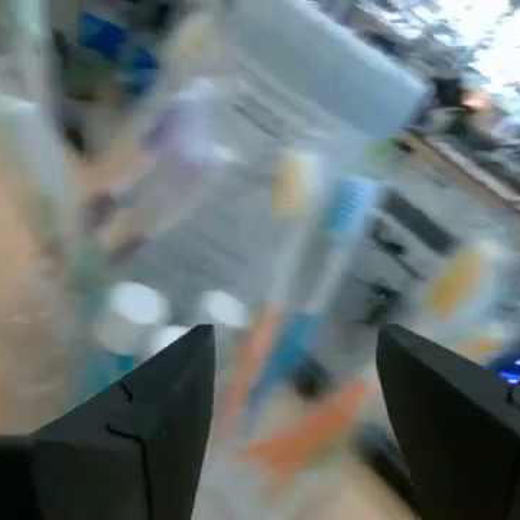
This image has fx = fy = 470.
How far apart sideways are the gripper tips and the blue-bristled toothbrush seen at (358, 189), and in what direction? Right by 0.036 metres.
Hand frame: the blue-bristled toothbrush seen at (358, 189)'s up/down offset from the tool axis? Up by 0.014 metres.
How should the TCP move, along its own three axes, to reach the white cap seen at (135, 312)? Left by 0.054 metres / down by 0.023 metres / forward by 0.061 metres.
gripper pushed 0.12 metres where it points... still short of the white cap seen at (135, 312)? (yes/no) No.
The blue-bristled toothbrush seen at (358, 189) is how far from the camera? Approx. 0.203 metres.
